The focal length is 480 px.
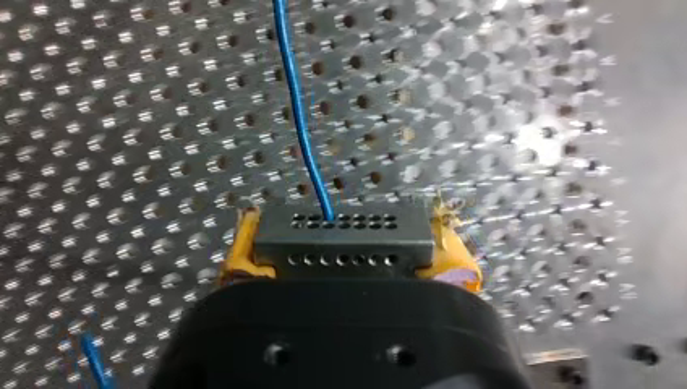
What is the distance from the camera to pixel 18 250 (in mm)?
271

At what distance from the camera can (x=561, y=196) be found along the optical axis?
25.4 centimetres

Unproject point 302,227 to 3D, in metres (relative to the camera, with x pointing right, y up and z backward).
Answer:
(-0.010, -0.007, -0.118)

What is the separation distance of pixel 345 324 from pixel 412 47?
0.195m

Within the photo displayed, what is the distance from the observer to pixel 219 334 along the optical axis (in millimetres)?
76

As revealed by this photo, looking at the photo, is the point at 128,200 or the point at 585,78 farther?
the point at 128,200

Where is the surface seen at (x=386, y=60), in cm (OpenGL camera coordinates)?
(2.2, 7.0, -24.6)

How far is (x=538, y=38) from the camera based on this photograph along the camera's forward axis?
24.1 cm

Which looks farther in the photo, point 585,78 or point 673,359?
point 673,359

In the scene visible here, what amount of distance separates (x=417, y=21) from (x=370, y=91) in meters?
0.041

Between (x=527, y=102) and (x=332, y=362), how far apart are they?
0.213 m

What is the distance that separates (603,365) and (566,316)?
36 mm

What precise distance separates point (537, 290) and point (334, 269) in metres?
0.184

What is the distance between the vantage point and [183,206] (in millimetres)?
263

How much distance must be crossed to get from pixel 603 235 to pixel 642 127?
5.8 cm

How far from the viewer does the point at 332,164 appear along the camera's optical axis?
255mm

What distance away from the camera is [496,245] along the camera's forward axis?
0.850 ft

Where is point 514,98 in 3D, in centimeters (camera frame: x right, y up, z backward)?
(8.7, 5.2, -24.6)

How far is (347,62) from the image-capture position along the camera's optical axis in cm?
24.6

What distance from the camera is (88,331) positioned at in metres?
0.278
